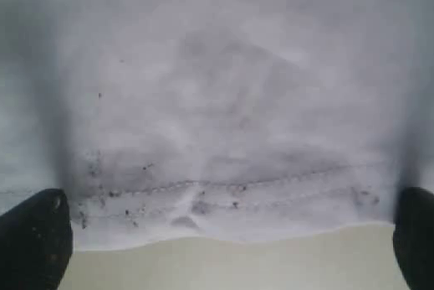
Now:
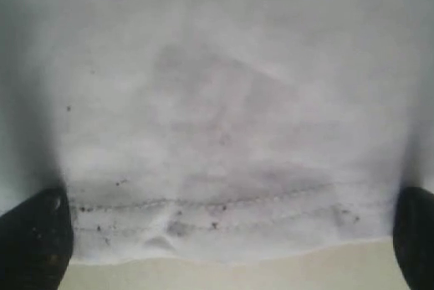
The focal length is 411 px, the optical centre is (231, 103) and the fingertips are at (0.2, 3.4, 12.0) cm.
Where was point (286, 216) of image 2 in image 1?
[305, 196]
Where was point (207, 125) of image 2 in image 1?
[228, 109]
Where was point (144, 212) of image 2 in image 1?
[170, 193]
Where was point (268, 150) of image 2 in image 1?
[285, 132]
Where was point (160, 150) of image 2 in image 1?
[183, 134]
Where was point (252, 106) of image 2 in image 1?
[270, 90]
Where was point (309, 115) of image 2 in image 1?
[325, 98]
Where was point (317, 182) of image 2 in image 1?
[335, 163]
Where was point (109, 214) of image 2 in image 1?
[137, 197]
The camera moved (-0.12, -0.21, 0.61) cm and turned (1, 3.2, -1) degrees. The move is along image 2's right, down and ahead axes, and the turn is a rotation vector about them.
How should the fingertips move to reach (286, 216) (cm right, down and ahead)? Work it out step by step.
In image 1: (305, 196)
Lens distortion: small
Without the rotation = (305, 196) rotated by (-1, -3.2, 1) degrees = (280, 204)
Shift in y = 204 - 216 = -12 px
Pixels from centre = 204 - 103 = 101 px
Depth = (focal length × move down - pixels from centre × move ahead) / shift = (411 × (-0.21) - 101 × 0.61) / (-12) = (-86.31 - 61.61) / (-12) = -147.92 / (-12) = 12.3 cm
Right of the camera = (x - centre x) × depth / focal length = (286 - 231) × 12.3 / 411 = 1.6 cm
Down from the camera = (y - centre y) × depth / focal length = (216 - 103) × 12.3 / 411 = 3.4 cm
Offset = (right, down, depth) - fingertips = (1.6, 3.4, 12.3) - (0.2, 3.4, 12.0) = (1.4, 0.0, 0.3) cm
Is that point where the fingertips would close? yes
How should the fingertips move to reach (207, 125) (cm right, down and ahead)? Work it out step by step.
In image 1: (228, 109)
Lens distortion: small
Without the rotation = (228, 109) rotated by (-1, -3.2, 1) degrees = (205, 116)
Shift in y = 116 - 125 = -9 px, too small to triangulate
Depth by eye ≈ 11.4 cm
Right of the camera = (x - centre x) × depth / focal length = (207 - 231) × 11.4 / 411 = -0.7 cm
Down from the camera = (y - centre y) × depth / focal length = (125 - 103) × 11.4 / 411 = 0.6 cm
Offset = (right, down, depth) - fingertips = (-0.7, 0.6, 11.4) - (0.2, 3.4, 12.0) = (-0.9, -2.8, -0.6) cm
Is that point where the fingertips would close? no
